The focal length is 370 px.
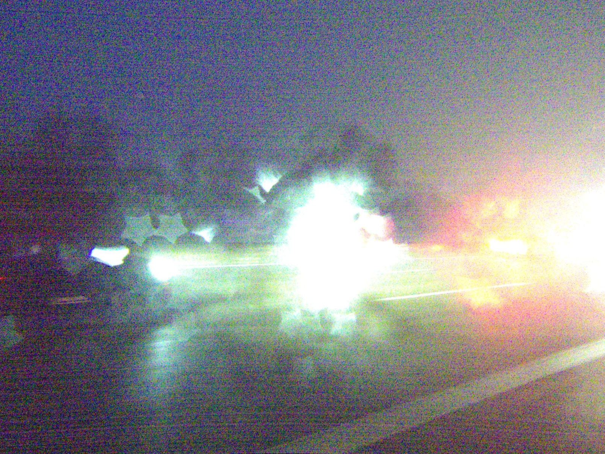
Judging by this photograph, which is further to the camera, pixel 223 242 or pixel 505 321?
pixel 223 242

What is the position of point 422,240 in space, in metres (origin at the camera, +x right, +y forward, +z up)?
(7.17, 22.78, -0.77)

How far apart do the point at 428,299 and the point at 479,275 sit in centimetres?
560

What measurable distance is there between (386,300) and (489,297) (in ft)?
8.63

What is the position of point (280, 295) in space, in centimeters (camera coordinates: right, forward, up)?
(-49, 817, -144)

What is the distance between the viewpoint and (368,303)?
7687 mm

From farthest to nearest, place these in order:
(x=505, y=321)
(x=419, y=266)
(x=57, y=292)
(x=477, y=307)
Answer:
(x=419, y=266)
(x=477, y=307)
(x=505, y=321)
(x=57, y=292)

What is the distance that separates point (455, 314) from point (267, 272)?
6399mm

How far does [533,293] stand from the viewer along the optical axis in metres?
9.28

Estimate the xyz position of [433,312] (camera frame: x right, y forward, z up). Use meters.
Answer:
(2.40, 6.95, -1.51)

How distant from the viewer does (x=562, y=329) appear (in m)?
6.01

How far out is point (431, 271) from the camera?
1354cm

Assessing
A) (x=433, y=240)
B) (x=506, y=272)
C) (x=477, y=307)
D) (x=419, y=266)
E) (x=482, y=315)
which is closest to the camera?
(x=482, y=315)

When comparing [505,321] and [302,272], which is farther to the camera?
[302,272]

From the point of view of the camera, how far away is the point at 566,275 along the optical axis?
530 inches

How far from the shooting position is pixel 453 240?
79.8 feet

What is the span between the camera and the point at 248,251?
1594 cm

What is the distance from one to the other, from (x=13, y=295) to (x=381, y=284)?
317 inches

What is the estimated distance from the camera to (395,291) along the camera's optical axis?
890 cm

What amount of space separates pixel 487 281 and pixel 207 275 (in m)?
8.22

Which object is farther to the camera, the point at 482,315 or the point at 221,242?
the point at 221,242

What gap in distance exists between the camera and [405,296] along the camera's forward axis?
857cm

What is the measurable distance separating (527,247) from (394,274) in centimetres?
1391
